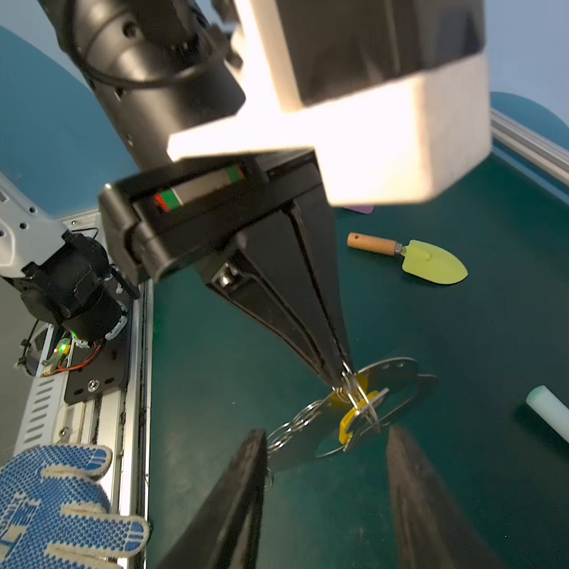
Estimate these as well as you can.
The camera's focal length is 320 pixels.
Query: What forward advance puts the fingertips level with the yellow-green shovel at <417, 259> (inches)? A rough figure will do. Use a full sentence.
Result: The approach-axis offset between the TCP and the yellow-green shovel at <417, 259> is 15 in.
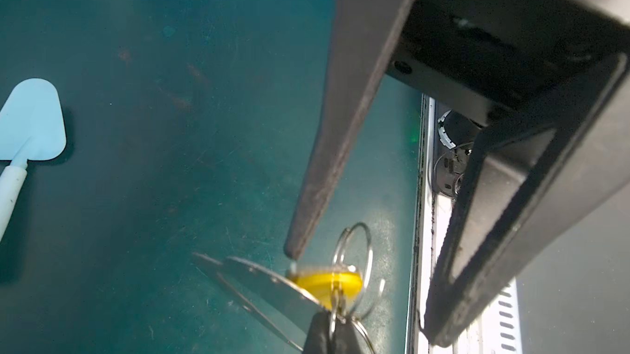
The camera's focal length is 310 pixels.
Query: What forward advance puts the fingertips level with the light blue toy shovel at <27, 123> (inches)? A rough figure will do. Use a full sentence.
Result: The approach-axis offset between the TCP and the light blue toy shovel at <27, 123> is 10 in.
